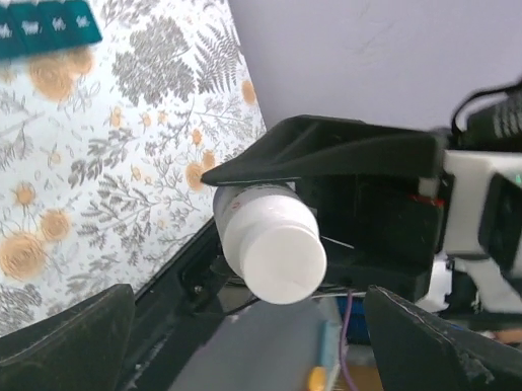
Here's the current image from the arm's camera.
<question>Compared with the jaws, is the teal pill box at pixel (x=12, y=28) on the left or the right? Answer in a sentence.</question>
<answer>Measured against the claw, the teal pill box at pixel (x=12, y=28) lies left.</answer>
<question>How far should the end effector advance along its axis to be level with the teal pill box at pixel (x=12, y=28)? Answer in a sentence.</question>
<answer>The gripper's remaining advance to be level with the teal pill box at pixel (x=12, y=28) is 257 mm.</answer>
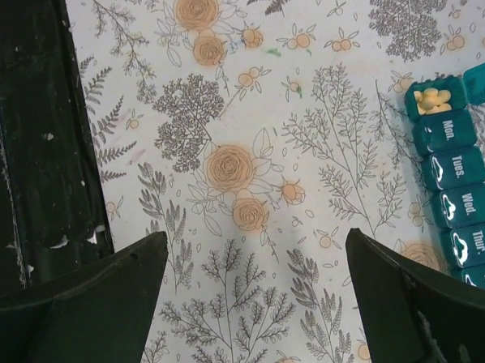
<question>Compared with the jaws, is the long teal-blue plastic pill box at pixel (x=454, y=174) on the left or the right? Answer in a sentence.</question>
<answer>Measured against the claw, the long teal-blue plastic pill box at pixel (x=454, y=174) lies right.</answer>
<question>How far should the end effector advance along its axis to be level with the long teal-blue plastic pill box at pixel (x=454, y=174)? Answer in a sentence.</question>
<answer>The gripper's remaining advance to be level with the long teal-blue plastic pill box at pixel (x=454, y=174) is 83 mm.</answer>
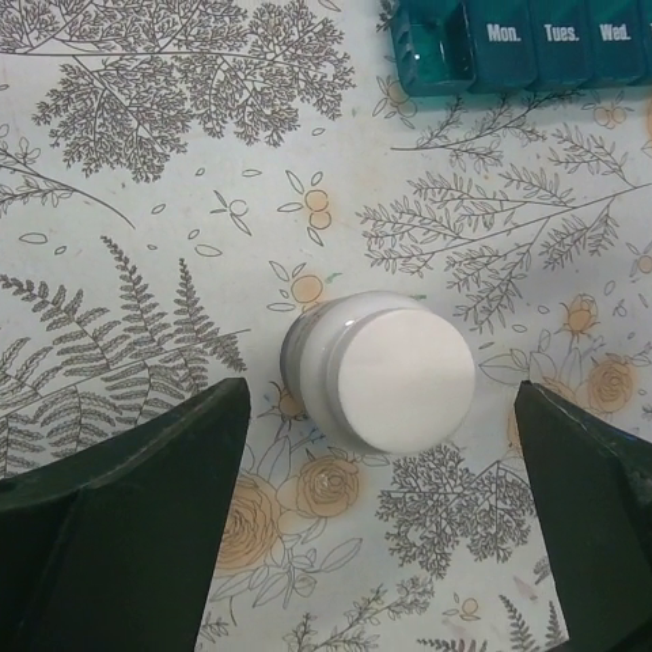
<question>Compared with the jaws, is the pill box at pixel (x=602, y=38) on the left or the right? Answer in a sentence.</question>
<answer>Measured against the claw, the pill box at pixel (x=602, y=38) lies right.</answer>
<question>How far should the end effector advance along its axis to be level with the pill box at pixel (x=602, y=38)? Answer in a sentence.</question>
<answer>The gripper's remaining advance to be level with the pill box at pixel (x=602, y=38) is 167 mm.</answer>
